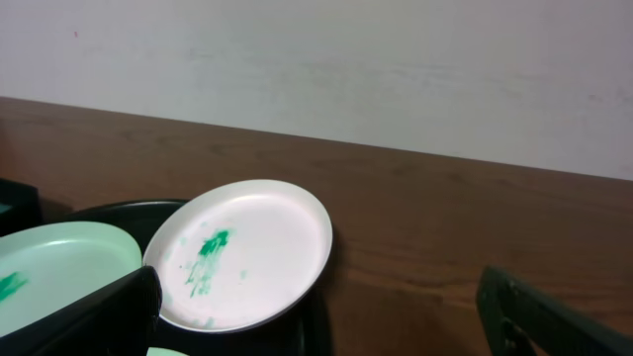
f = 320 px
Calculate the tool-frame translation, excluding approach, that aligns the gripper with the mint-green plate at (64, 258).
Shift 256 mm to the left and 140 mm down.
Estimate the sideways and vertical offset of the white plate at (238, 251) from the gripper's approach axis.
The alignment correction needed for the white plate at (238, 251) in the gripper's frame is 78 mm to the left and 135 mm down.
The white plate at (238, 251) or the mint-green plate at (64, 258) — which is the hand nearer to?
The nearer one: the white plate.
